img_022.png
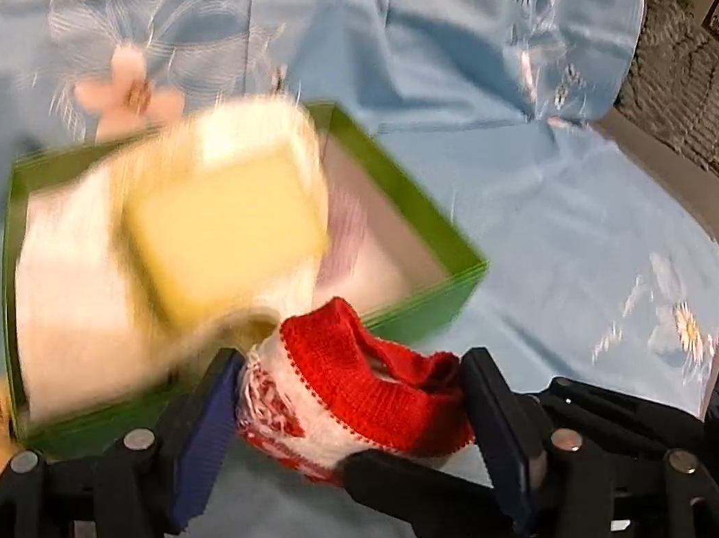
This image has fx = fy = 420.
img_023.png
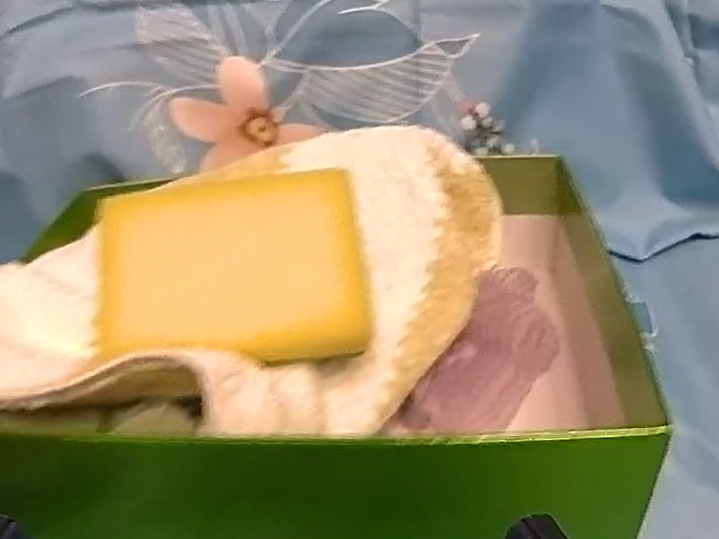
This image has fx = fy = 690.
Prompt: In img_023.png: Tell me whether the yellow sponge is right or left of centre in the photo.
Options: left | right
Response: left

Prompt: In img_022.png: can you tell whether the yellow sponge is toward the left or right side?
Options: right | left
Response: left

